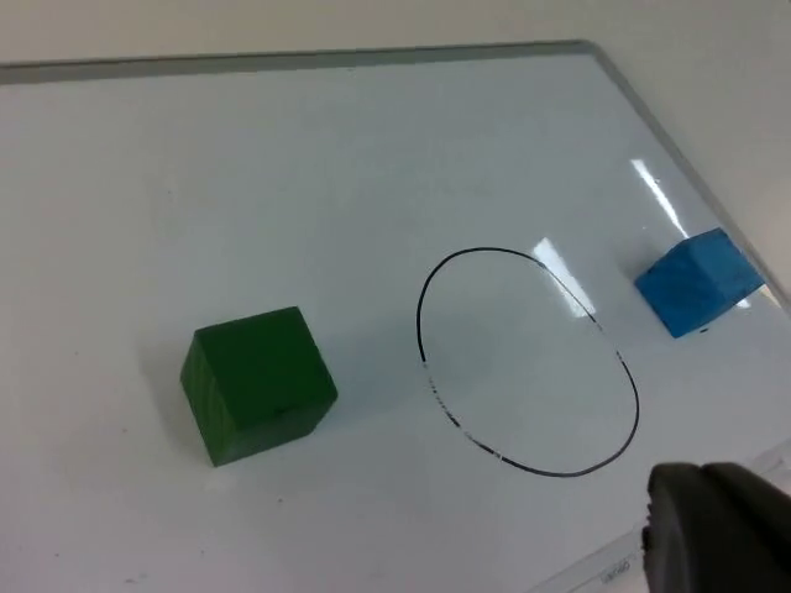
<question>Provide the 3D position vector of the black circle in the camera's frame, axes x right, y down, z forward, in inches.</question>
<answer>(1.9, -1.6, 19.5)</answer>
